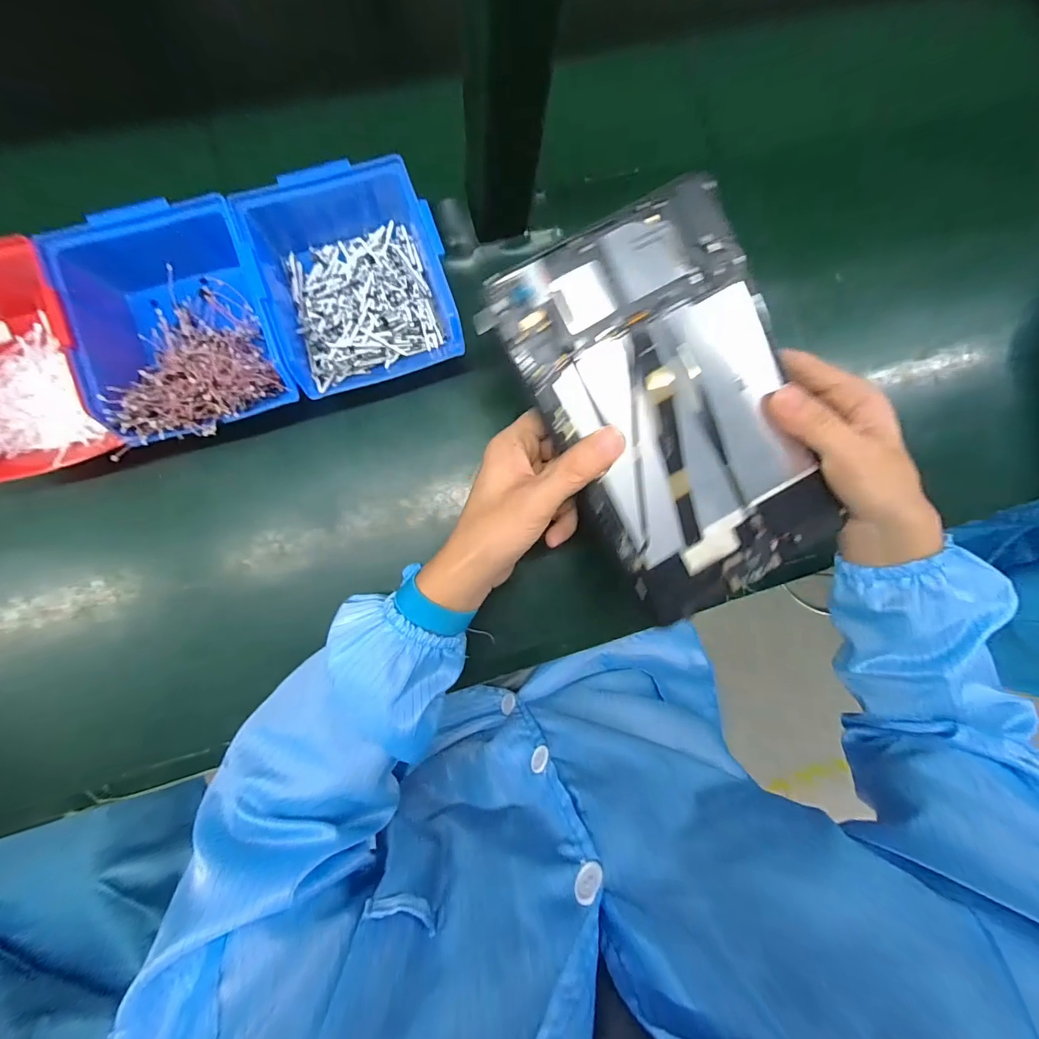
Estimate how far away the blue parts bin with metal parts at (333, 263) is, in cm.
33.1
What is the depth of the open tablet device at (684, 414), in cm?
27.2
